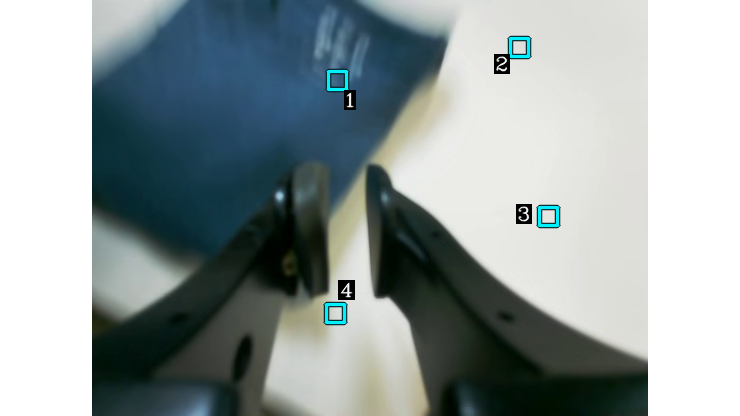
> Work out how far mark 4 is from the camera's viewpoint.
19.5 cm.
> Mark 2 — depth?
Roughly 22.2 cm from the viewpoint.
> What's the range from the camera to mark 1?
Mark 1 sits about 20.8 cm away.
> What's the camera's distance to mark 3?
I'd estimate 21.0 cm.
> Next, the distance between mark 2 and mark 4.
Best guess: 21.5 cm.
